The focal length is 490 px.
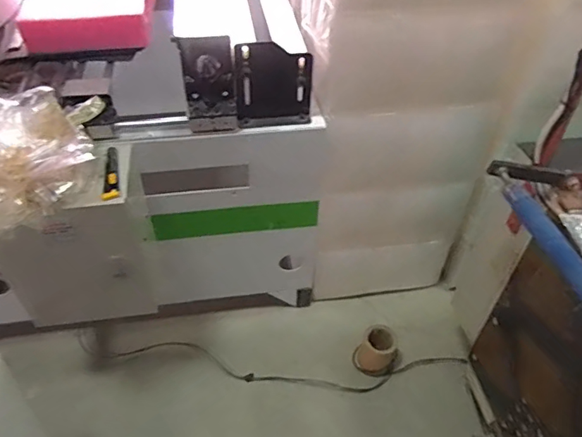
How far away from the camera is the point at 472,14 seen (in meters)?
1.045

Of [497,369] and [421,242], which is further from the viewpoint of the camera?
[421,242]

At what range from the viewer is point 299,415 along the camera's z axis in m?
1.386

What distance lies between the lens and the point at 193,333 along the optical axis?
1.564 meters

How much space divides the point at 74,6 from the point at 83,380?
3.595ft

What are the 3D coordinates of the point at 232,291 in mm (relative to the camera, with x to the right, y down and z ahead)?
(-185, 231, 1538)

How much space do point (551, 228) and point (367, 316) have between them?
1.006 m

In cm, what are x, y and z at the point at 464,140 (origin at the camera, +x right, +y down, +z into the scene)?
(44.1, -19.9, 123.9)

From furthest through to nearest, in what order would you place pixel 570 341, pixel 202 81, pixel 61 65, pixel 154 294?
pixel 154 294 > pixel 61 65 > pixel 202 81 > pixel 570 341

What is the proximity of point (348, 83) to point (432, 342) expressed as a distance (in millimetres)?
991

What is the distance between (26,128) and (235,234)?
0.613 meters

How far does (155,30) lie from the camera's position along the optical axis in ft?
3.998

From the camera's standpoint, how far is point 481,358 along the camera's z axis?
4.045 ft

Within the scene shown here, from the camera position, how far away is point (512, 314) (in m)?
1.115

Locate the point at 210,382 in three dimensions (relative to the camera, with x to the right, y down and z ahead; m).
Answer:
(-0.241, 0.491, 1.455)

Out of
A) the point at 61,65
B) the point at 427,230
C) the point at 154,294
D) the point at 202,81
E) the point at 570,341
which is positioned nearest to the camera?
the point at 570,341

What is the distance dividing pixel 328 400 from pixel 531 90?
99.1cm

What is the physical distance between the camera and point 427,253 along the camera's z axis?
62.66 inches

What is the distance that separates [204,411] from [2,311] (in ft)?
2.277

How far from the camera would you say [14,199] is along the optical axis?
34.73 inches

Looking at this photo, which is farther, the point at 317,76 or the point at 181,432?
the point at 181,432

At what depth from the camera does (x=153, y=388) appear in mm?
1429

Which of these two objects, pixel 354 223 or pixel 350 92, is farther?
pixel 354 223
